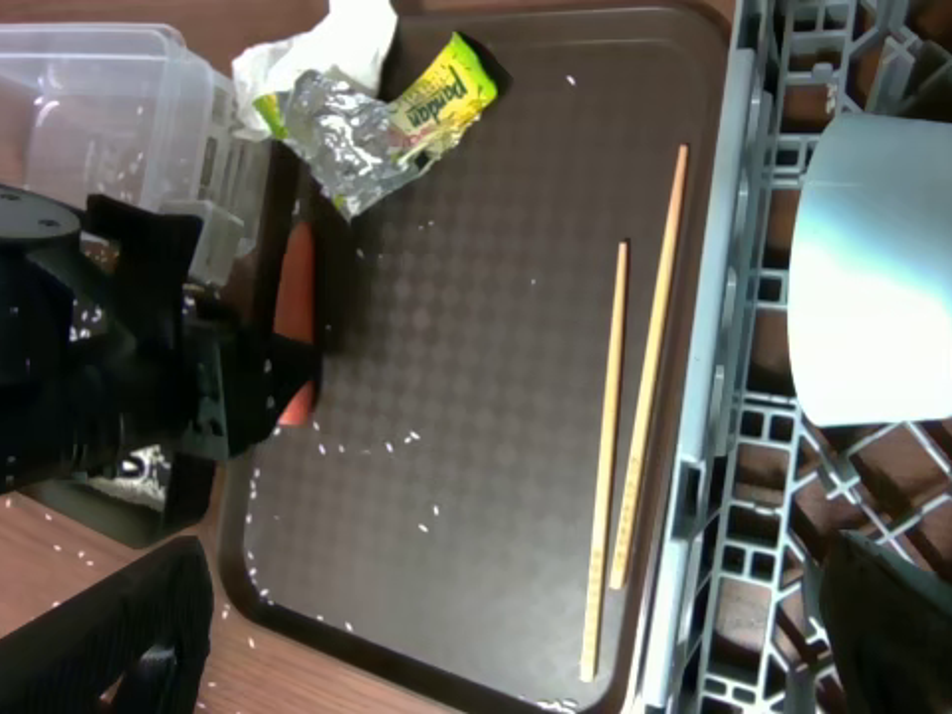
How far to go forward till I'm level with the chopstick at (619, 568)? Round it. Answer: ~19 cm
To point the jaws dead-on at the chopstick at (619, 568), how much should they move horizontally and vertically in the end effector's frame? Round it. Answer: right: 5 cm; down: 18 cm
